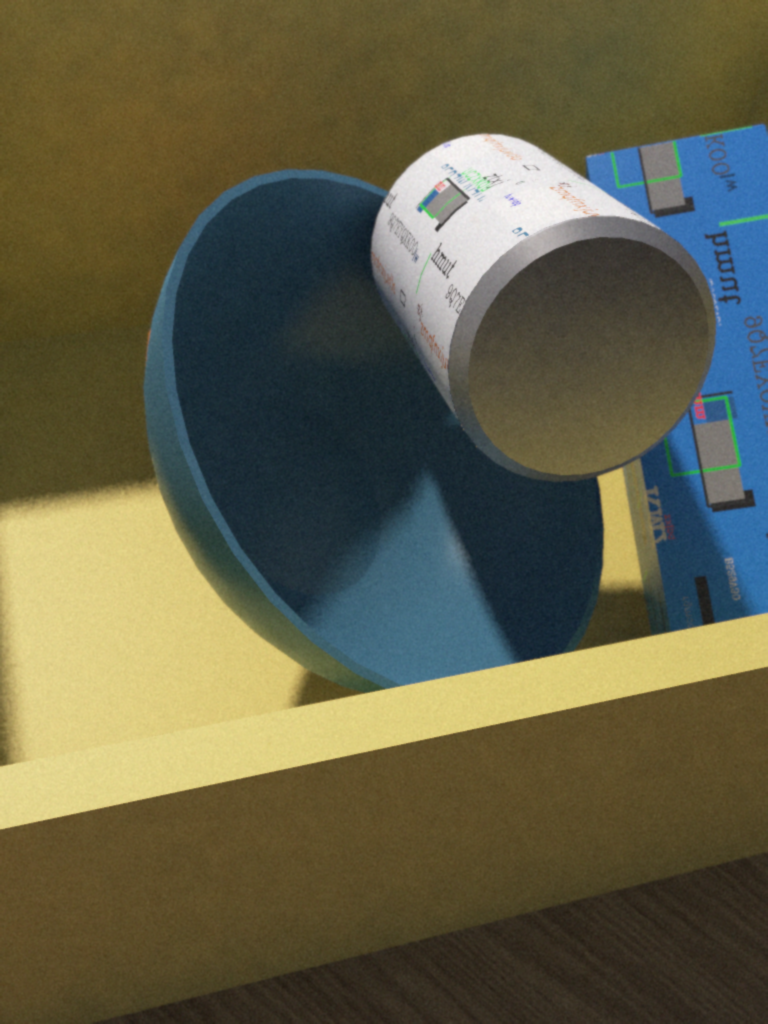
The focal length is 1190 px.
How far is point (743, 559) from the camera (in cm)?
38.4
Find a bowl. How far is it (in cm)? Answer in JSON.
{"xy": [345, 458], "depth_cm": 41.9}
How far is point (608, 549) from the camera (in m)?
0.489
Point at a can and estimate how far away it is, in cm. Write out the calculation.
Location: (542, 307)
Endpoints: (459, 421), (609, 195)
Size in the image = √((609 − 459)² + (421 − 195)²) = 271 px
True size ≈ 7.3 cm
Distance = focal length × true size / size in the image = 1190 × 7.3 / 271 = 32.1 cm
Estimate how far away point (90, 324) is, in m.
0.524
